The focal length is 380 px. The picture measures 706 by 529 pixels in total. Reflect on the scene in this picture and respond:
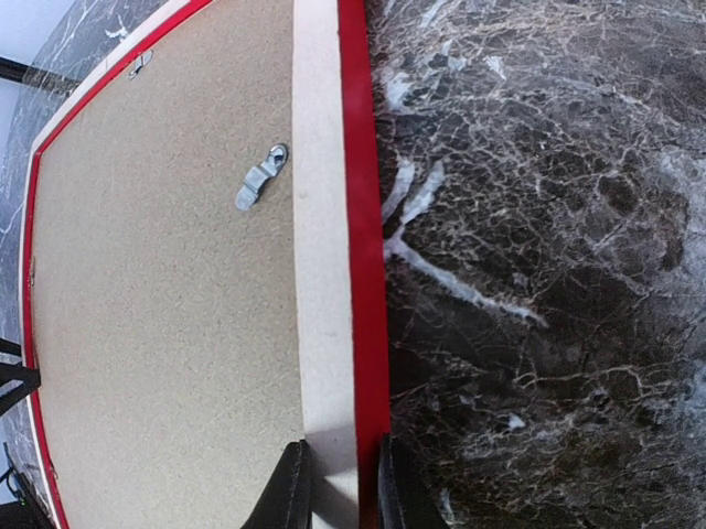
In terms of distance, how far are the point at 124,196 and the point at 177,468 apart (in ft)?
0.428

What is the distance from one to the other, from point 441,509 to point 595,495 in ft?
0.143

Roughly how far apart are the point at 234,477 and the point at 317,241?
0.312 feet

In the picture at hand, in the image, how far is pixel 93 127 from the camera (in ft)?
0.636

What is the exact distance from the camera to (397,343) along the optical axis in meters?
0.101

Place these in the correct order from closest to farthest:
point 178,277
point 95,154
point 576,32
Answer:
point 576,32
point 178,277
point 95,154

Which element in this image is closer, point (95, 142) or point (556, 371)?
point (556, 371)

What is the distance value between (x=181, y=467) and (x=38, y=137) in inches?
12.40

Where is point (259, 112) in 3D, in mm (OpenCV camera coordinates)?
(-29, -53, 121)

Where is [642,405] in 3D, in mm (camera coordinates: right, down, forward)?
(73, 34, 67)

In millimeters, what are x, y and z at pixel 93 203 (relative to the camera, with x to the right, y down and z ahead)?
(-144, -36, 183)

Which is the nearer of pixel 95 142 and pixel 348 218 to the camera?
pixel 348 218

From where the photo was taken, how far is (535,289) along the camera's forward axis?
0.275 feet

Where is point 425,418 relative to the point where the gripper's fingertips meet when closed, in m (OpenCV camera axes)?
(0.022, -0.010, 0.002)

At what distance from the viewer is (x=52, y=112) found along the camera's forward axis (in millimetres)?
293

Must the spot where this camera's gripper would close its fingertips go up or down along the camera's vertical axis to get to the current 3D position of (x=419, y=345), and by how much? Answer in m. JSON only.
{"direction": "up", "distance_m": 0.030}

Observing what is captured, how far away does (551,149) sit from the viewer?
8.3 centimetres

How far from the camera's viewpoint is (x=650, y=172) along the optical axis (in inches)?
2.73

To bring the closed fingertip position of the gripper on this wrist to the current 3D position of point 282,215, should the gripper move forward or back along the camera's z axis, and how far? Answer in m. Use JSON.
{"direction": "forward", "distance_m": 0.020}

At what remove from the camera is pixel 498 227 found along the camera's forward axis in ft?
0.293

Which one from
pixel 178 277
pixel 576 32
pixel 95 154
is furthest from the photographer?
pixel 95 154

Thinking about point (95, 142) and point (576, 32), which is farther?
point (95, 142)

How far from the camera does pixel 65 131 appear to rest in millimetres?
224

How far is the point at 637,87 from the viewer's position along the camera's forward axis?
70 millimetres

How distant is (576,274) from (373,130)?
0.067m

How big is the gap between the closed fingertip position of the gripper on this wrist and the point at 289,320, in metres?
0.042

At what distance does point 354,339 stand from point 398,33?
0.095 m
